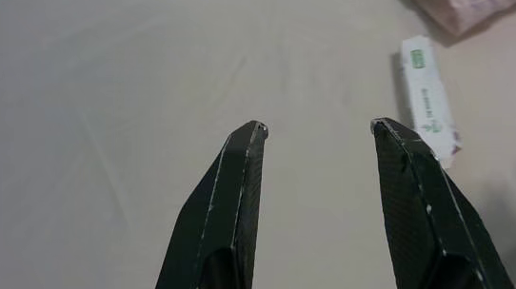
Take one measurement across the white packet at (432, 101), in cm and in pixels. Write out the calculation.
Real span ≈ 4.2 cm
Opposite edges: (408, 108), (446, 98)
Span in pixels = √((446 − 408)² + (108 − 98)²) = 39 px
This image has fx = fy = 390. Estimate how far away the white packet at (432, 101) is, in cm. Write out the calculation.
Depth = focal length × real span / span in pixels = 390 × 4.2 / 39 = 42.0 cm
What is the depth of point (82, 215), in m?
0.457
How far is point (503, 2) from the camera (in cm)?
41.7
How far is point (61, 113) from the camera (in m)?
0.548
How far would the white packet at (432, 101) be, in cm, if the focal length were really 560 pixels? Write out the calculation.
Depth = focal length × real span / span in pixels = 560 × 4.2 / 39 = 60.3 cm
